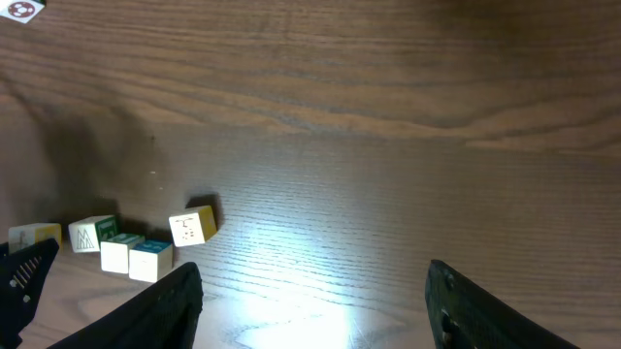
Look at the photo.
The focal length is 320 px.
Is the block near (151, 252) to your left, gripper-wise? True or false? True.
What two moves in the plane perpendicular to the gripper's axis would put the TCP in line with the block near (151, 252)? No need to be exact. Left by 15 centimetres, down by 13 centimetres.
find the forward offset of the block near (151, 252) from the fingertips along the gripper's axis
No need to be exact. 17 centimetres.
